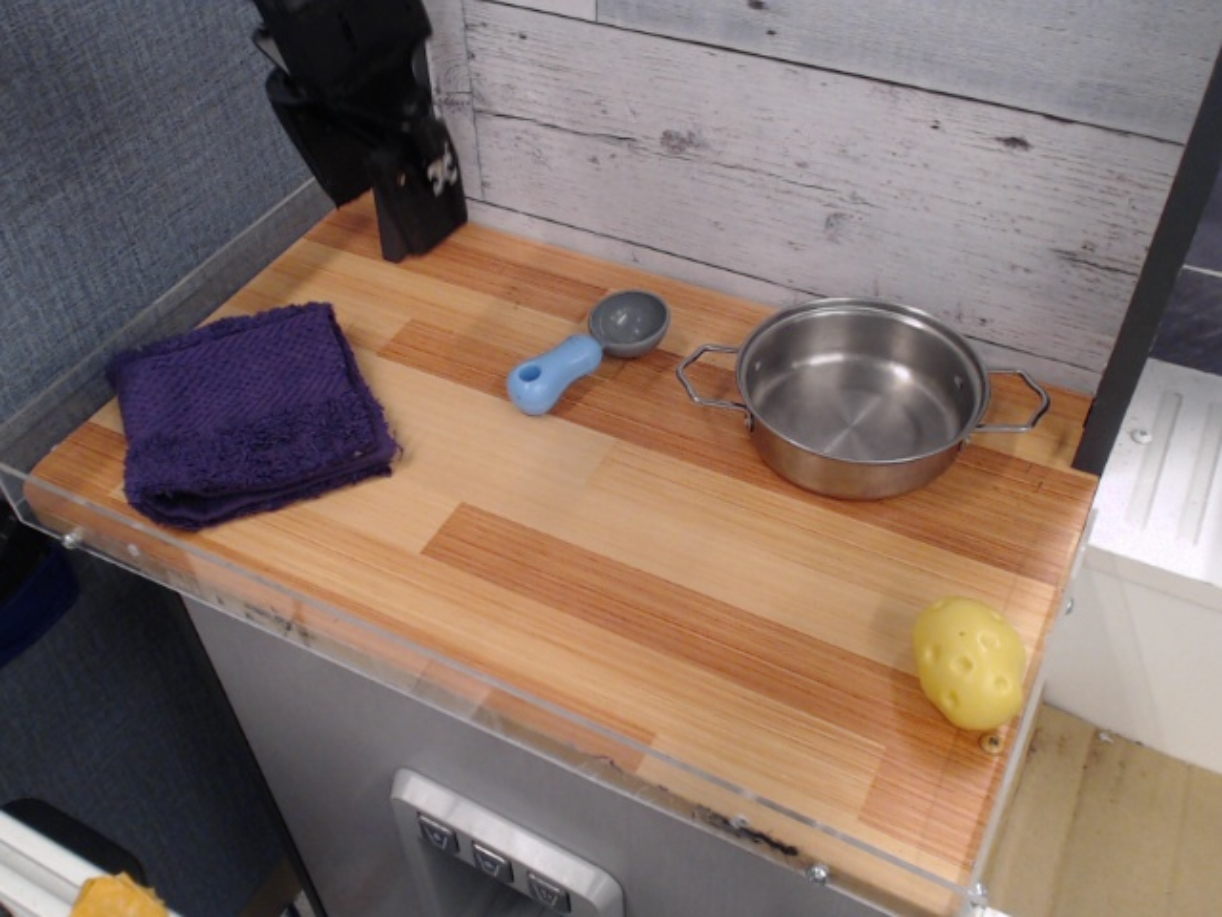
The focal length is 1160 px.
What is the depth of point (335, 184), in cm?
46.4
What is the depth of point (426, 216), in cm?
43.0
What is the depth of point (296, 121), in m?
0.437
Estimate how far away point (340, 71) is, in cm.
39.3
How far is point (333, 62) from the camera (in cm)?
38.9
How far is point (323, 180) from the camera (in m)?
0.460
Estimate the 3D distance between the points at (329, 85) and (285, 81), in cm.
5.3
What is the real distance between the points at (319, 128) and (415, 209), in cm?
6.6
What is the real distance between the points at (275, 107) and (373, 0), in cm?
7.0
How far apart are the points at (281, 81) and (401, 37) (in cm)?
6.2
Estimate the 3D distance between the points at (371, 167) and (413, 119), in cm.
2.8
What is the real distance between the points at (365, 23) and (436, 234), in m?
0.080
